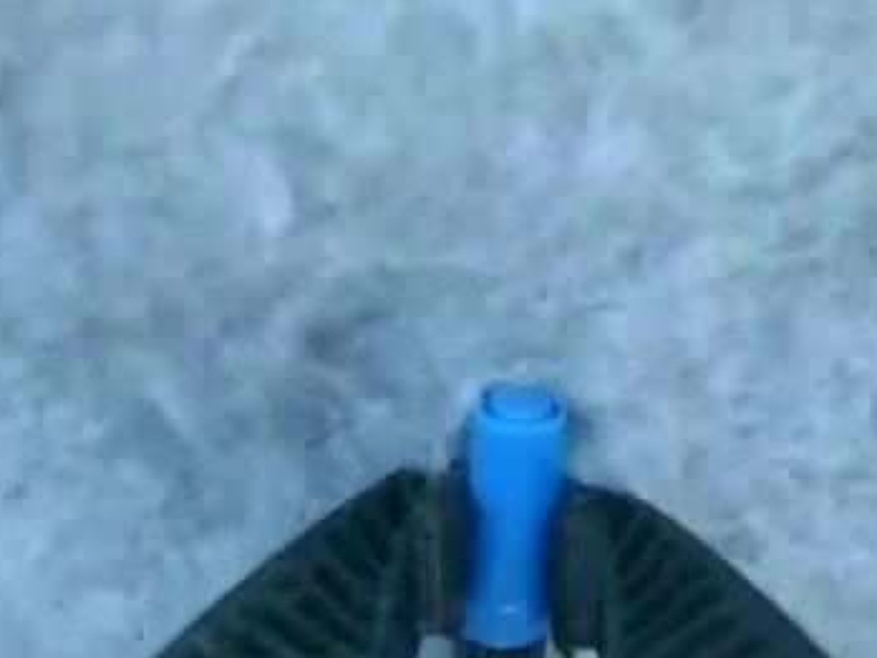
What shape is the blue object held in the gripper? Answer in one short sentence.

It is roughly cylindrical, with a round end.

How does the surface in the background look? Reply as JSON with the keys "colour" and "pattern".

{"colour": "pale blue-grey", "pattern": "mottled"}

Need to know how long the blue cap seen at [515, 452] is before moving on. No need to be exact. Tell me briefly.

3 cm or so.

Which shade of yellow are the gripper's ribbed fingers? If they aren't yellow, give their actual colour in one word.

Black

